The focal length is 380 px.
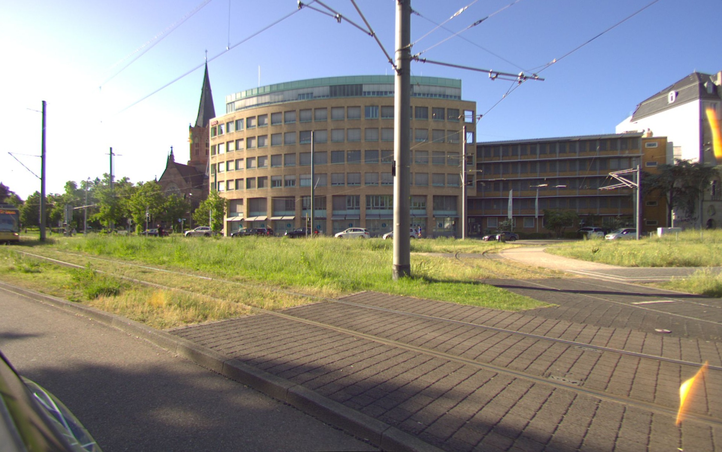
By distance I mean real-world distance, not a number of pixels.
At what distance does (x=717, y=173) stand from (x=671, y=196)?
5.69 meters

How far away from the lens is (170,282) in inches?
382

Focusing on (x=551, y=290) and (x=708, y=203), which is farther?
(x=708, y=203)

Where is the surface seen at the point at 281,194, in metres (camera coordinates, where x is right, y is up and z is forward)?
(-12.50, 4.90, 63.48)

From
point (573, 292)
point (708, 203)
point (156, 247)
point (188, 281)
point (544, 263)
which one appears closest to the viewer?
point (573, 292)

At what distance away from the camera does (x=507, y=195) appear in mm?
66246

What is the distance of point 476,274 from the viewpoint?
10.6m

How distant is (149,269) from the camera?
42.1 ft

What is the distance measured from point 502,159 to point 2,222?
66.7 m

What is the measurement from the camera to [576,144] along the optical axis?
63.2m

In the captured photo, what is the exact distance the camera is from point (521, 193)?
215 feet

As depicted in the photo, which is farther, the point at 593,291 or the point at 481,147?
the point at 481,147

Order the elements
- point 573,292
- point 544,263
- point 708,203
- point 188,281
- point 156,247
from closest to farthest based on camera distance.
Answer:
1. point 573,292
2. point 188,281
3. point 544,263
4. point 156,247
5. point 708,203

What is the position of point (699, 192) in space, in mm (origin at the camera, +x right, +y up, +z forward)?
(48150, 4422, 52471)

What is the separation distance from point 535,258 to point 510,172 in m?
54.3

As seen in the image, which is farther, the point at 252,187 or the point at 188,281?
the point at 252,187

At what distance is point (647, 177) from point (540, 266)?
180 feet

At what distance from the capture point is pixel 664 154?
60.1m

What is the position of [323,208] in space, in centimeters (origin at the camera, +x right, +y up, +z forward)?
(-535, 253, 6208)

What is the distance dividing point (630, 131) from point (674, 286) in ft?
238

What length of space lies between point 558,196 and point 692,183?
17.7m

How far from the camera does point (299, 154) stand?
206 feet

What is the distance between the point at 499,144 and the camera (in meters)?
65.7
